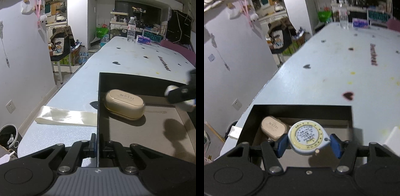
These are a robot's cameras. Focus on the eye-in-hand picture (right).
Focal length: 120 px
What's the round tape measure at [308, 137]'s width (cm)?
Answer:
Around 4 cm across.
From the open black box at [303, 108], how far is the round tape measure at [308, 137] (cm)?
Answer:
That's roughly 9 cm.
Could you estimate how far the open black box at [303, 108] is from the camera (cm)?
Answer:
Close to 21 cm.
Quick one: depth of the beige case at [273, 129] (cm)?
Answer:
Roughly 21 cm from the viewpoint.
